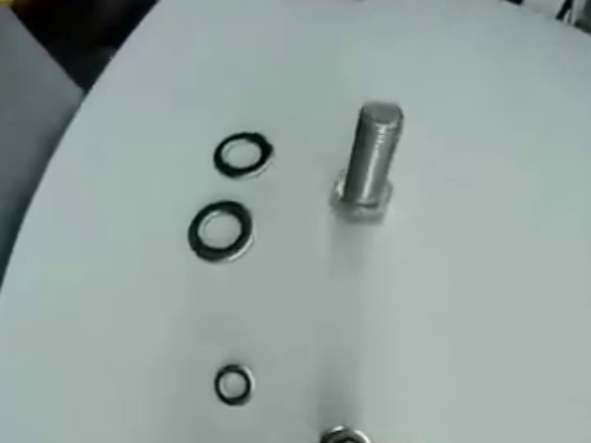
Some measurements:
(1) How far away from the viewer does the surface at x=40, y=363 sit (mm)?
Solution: 161
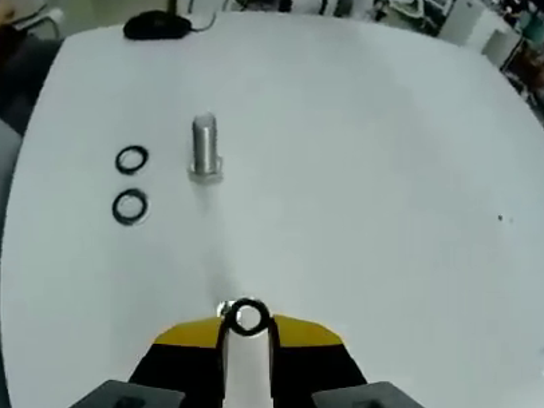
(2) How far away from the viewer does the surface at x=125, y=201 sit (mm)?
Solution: 229
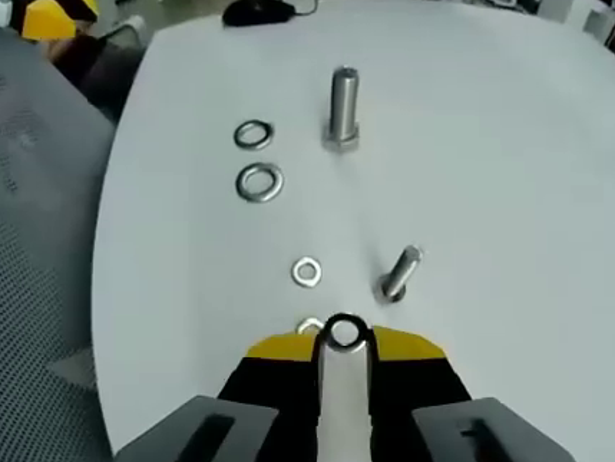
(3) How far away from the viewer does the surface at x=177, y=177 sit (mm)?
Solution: 233
